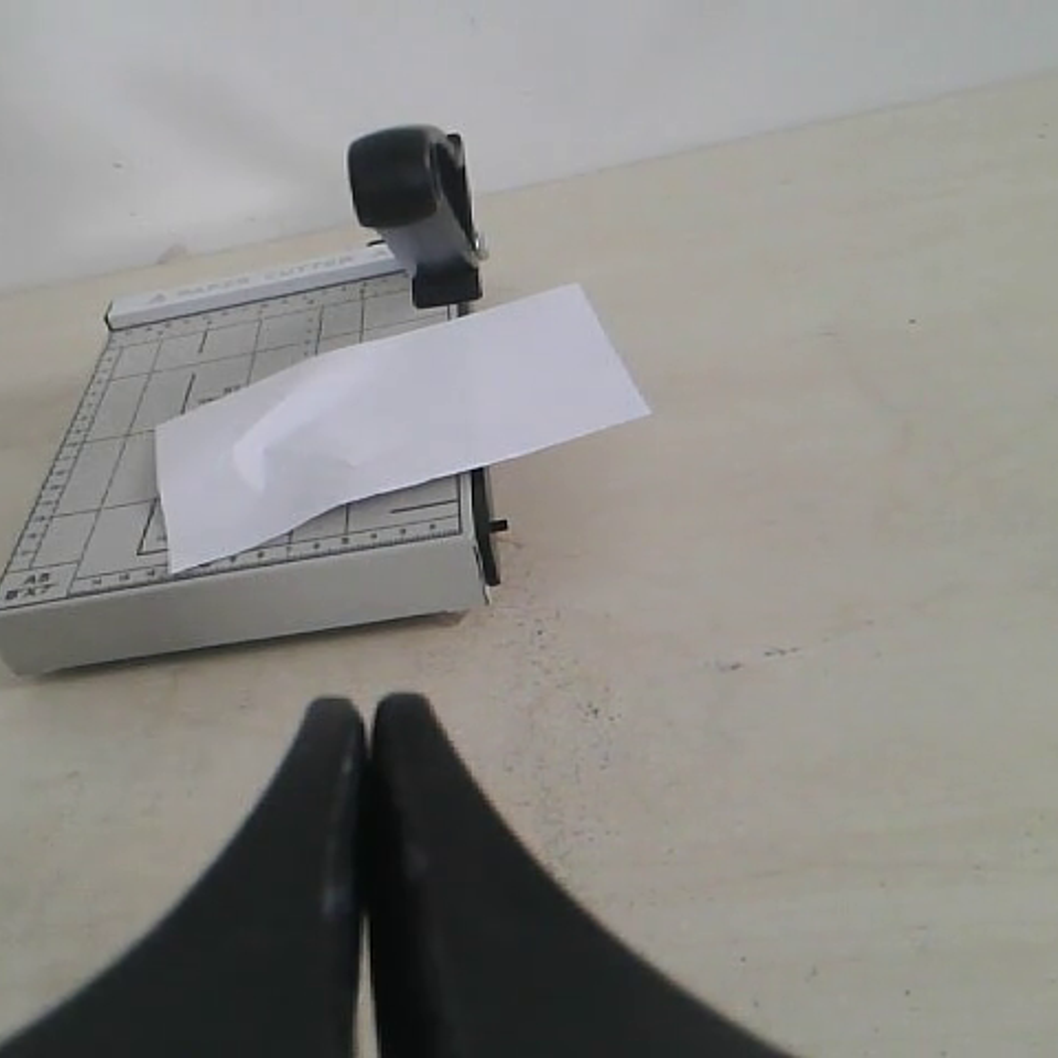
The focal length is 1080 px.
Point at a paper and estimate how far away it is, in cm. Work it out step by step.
Pixel: (512, 380)
Edge pixels: (161, 493), (608, 342)
Size in the image = √((608 - 161)² + (493 - 342)²) = 472 px
Actual size ≈ 17.5 cm
Distance = focal length × actual size / size in the image = 1080 × 17.5 / 472 = 40.0 cm
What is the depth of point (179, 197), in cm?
67.5
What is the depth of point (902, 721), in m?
0.304
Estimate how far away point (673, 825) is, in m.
0.297
